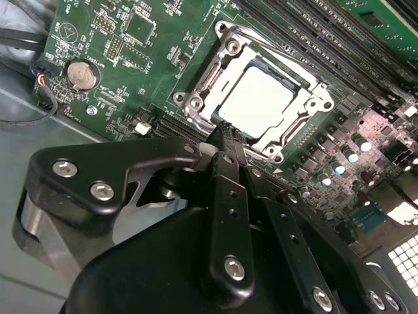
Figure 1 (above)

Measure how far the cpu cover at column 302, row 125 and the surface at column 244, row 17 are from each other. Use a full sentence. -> The surface at column 244, row 17 lies at a distance from the cpu cover at column 302, row 125 of about 3.4 inches.
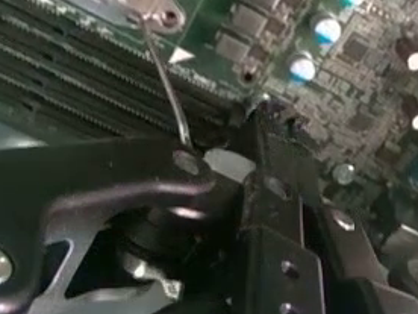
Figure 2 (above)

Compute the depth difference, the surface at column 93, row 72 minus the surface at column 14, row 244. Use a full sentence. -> Along the viewing axis, the surface at column 93, row 72 lies beyond the surface at column 14, row 244 by 5.2 inches.
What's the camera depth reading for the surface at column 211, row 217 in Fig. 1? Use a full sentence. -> The surface at column 211, row 217 in Fig. 1 sits 3.1 inches from the camera.
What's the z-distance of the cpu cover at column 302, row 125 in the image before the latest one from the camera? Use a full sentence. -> Seen from the camera, the cpu cover at column 302, row 125 in the image before the latest one lies at a depth of 7.7 inches.
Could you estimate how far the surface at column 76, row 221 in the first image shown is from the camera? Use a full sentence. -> Along the camera's viewing axis, the surface at column 76, row 221 in the first image shown is 2.6 inches out.
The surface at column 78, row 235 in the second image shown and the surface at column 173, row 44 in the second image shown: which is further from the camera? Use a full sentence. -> From the camera's viewpoint, the farther of the surface at column 78, row 235 in the second image shown and the surface at column 173, row 44 in the second image shown is the surface at column 173, row 44 in the second image shown.
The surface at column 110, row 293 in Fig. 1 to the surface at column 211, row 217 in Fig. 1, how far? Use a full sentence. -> Taking depth into account, the surface at column 110, row 293 in Fig. 1 and the surface at column 211, row 217 in Fig. 1 are 1.4 inches apart.
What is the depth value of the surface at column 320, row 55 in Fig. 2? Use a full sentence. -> Seen from the camera, the surface at column 320, row 55 in Fig. 2 lies at a depth of 7.8 inches.
